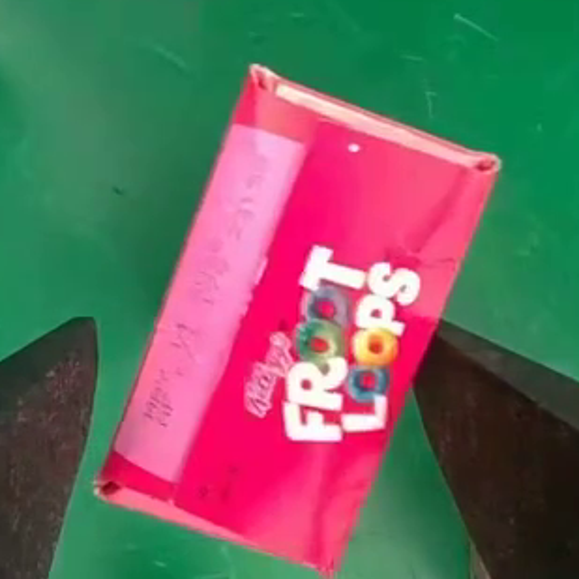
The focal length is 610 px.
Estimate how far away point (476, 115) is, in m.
0.209
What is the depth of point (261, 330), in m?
0.094
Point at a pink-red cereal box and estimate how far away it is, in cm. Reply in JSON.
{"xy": [345, 199], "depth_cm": 9.2}
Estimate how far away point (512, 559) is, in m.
0.078
